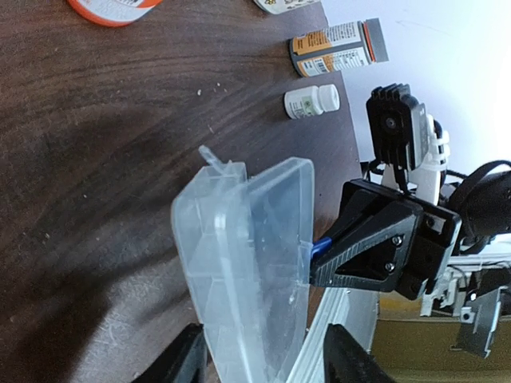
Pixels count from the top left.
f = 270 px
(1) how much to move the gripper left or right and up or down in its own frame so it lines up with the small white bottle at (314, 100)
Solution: 4.6 cm right, 7.4 cm up
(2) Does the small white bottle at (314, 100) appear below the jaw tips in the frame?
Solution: No
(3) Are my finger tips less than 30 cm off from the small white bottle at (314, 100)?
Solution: Yes
